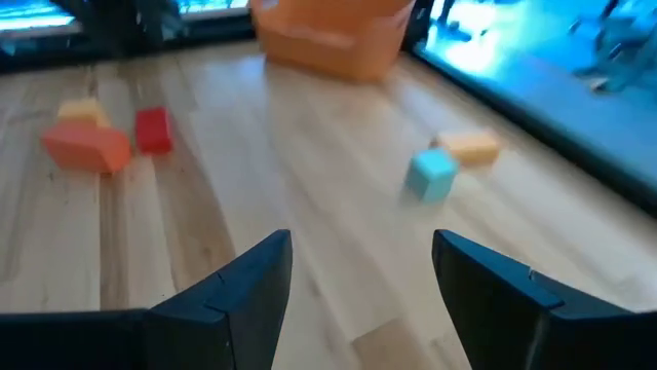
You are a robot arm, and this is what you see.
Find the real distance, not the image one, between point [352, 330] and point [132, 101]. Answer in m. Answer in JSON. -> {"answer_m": 0.354}
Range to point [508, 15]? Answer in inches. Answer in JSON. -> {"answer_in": 131.8}
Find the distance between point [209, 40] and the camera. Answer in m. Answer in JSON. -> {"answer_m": 0.497}
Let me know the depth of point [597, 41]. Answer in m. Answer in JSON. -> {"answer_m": 2.857}
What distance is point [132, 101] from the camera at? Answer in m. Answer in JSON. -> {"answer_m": 0.382}
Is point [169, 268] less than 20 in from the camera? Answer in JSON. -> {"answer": true}
